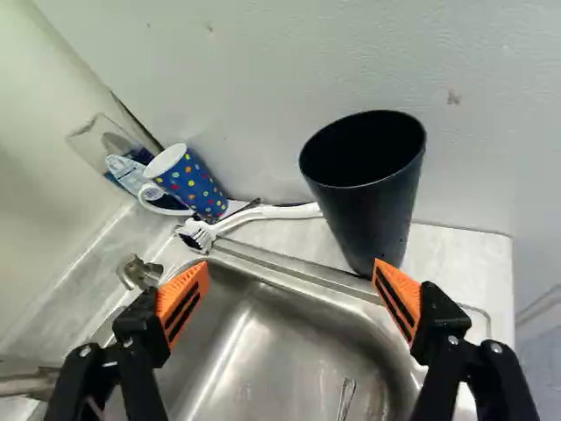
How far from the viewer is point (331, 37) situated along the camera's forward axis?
0.163 metres

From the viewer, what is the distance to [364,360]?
0.253 m

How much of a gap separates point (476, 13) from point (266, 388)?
48.6 centimetres

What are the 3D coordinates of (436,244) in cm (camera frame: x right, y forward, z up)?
(17.9, 25.1, -3.0)

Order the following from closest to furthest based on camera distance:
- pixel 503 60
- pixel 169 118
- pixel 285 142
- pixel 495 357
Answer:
1. pixel 495 357
2. pixel 503 60
3. pixel 285 142
4. pixel 169 118

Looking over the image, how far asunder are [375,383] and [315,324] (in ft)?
0.304

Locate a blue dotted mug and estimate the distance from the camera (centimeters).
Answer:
(191, 183), 37.4 centimeters

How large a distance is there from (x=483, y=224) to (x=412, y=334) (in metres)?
0.195

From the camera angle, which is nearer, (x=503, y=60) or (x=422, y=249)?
(x=503, y=60)

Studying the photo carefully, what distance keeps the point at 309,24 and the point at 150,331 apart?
0.778 ft

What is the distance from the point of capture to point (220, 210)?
440 millimetres

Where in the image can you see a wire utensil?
[345,403]

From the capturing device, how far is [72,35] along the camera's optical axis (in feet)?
0.928

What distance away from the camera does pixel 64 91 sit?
33.2 cm

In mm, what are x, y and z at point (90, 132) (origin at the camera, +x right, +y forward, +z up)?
(-326, 339, 145)

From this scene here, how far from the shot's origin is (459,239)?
0.802 ft

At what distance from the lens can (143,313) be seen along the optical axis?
0.111 meters

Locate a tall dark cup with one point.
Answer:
[372,202]

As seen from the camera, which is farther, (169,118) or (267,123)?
(169,118)

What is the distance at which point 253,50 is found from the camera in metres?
0.198

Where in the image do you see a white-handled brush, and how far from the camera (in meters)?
(263, 214), 0.373 meters
